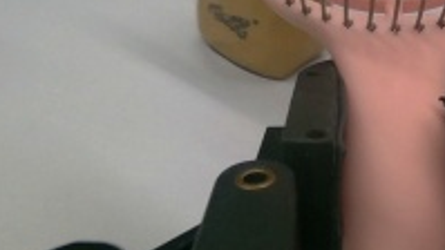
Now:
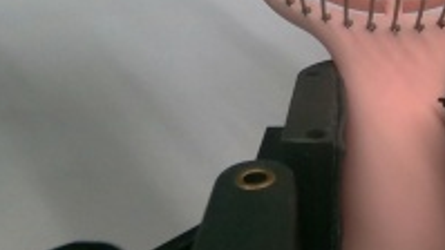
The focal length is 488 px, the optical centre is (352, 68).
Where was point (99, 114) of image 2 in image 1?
out of view
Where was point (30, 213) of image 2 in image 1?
out of view
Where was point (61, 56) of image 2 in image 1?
out of view
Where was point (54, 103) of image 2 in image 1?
out of view
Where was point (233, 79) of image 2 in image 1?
out of view
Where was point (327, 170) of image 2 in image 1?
on the gripper
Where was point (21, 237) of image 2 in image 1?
out of view
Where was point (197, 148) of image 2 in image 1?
out of view
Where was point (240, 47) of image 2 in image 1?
out of view
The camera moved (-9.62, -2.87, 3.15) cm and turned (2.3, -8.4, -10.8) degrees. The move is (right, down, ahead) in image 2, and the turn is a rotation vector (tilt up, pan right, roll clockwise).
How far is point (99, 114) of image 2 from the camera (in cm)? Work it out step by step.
Same point in image 1: out of view, so can't triangulate
Depth by eye ≈ 22.1 cm
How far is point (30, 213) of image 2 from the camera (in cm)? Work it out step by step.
Same point in image 1: out of view, so can't triangulate
Depth by eye ≈ 17.7 cm
